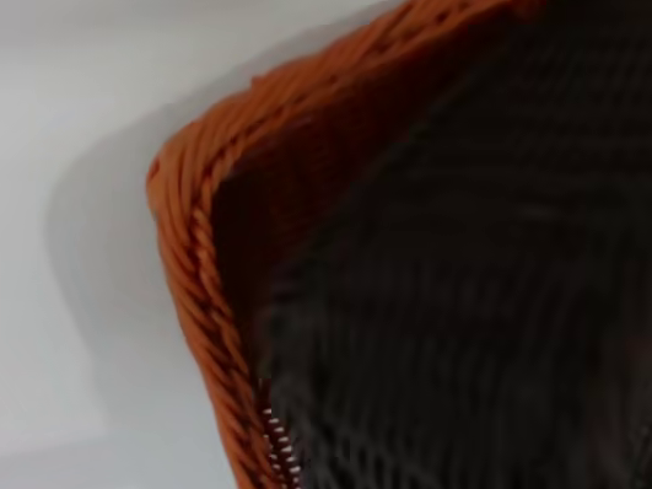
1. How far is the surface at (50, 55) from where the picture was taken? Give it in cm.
~26.4 centimetres
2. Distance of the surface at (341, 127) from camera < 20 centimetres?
no
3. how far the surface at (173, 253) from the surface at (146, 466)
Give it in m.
~0.174 metres
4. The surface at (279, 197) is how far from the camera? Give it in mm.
~315 millimetres
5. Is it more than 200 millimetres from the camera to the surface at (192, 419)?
yes
